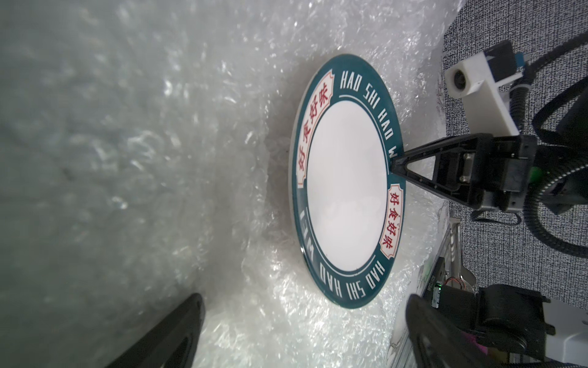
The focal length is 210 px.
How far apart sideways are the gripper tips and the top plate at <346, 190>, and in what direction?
Right: 3.9 cm.

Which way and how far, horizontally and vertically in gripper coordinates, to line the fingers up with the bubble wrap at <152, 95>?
Left: 5.5 cm; up: 8.2 cm.

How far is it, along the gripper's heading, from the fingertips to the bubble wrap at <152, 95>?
2.1 cm.

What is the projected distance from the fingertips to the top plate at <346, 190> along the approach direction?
8.6 cm.

